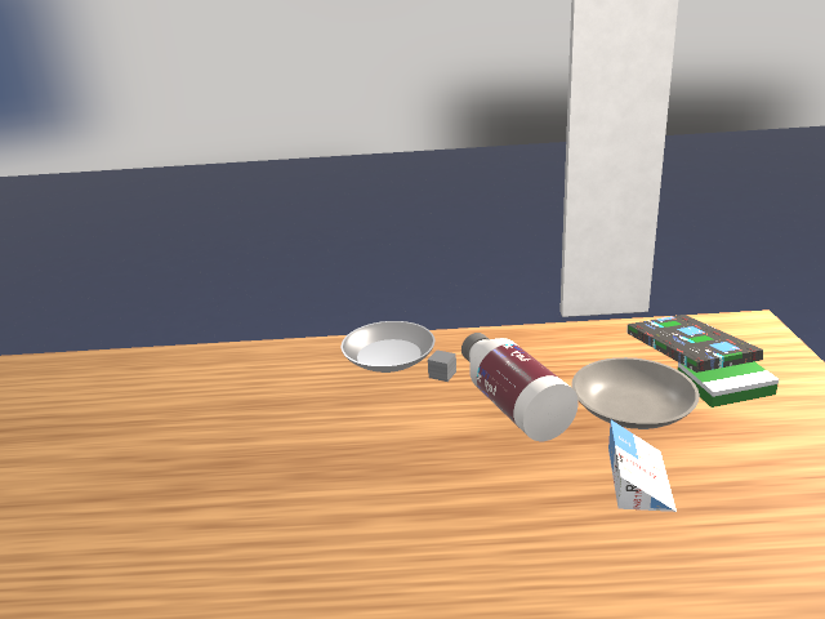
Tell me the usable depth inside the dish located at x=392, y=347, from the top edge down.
15mm.

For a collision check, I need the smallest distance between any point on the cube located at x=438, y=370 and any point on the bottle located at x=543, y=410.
8mm.

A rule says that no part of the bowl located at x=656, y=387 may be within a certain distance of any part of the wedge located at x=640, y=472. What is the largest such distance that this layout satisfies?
8mm.

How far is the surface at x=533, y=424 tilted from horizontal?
90°.

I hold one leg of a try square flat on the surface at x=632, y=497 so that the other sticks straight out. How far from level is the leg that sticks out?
0°.

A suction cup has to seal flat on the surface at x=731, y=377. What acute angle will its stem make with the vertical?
0°.

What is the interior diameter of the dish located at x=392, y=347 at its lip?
94mm.

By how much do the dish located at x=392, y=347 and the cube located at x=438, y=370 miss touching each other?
8mm.

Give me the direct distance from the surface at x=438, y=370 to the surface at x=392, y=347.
82mm.

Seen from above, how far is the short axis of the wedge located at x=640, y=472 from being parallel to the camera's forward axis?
82°.

